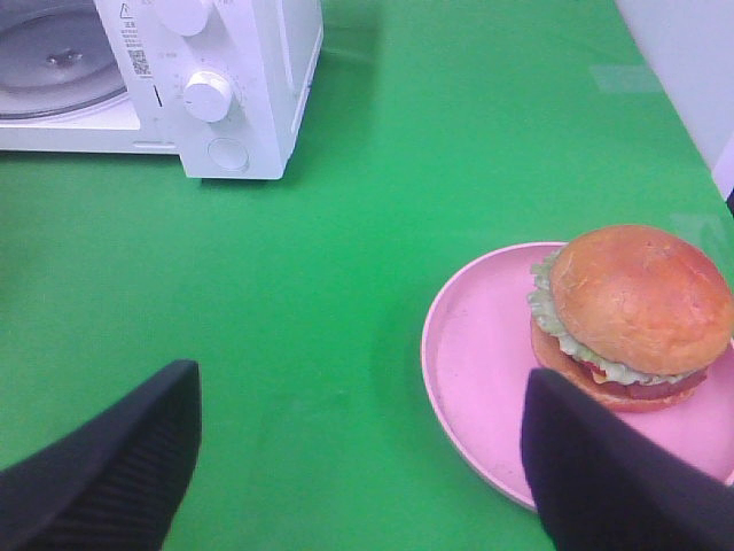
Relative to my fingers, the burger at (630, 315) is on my right.
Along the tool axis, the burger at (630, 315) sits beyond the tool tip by 19.4 cm.
